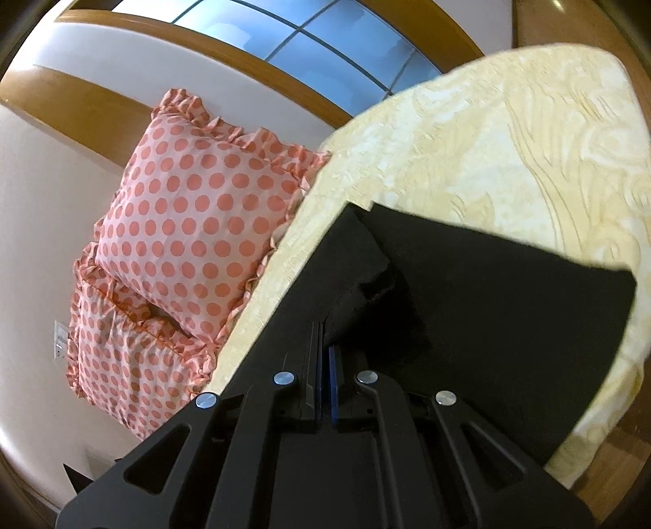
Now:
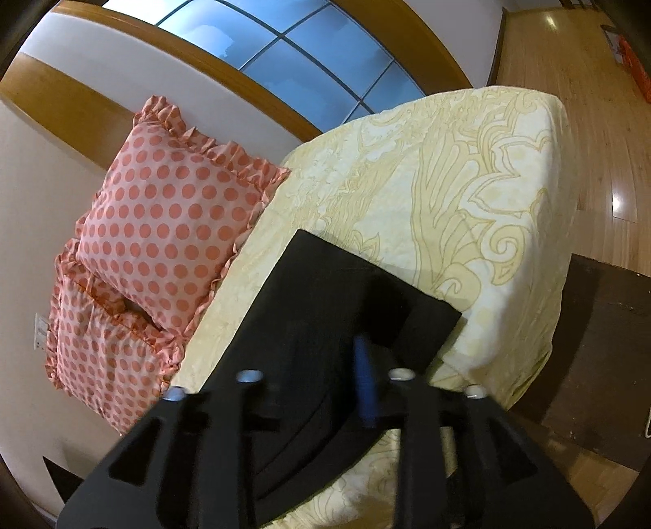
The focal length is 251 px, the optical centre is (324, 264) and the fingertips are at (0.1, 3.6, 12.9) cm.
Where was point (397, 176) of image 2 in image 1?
[487, 132]
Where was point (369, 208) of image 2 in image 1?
[461, 168]
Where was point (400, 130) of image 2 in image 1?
[466, 90]
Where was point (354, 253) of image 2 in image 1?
[455, 223]
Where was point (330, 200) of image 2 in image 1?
[398, 169]
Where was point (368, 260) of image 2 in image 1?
[478, 229]
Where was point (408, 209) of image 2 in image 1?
[518, 163]
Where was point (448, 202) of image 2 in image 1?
[567, 152]
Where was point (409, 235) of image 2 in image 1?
[536, 189]
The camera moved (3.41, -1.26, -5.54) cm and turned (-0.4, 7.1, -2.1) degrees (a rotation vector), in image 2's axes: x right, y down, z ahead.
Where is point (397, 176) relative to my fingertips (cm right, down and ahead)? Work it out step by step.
Match in image 1: (487, 132)
Lens distortion: too large to triangulate
Depth ≈ 18.6 cm
Right of the camera ≈ 5.8 cm
Down from the camera ≈ -7.0 cm
Offset = (right, down, depth) − fingertips = (5.8, -7.0, 18.6) − (0.1, 3.6, 12.9) = (5.7, -10.6, 5.7) cm
Is that point where the fingertips would close? no
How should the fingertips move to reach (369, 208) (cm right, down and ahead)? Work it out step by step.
Match in image 1: (461, 168)
Lens distortion: too large to triangulate
Depth ≈ 19.5 cm
Right of the camera ≈ 3.6 cm
Down from the camera ≈ -4.5 cm
Offset = (right, down, depth) − fingertips = (3.6, -4.5, 19.5) − (0.1, 3.6, 12.9) = (3.5, -8.1, 6.6) cm
Is that point where the fingertips would close? no
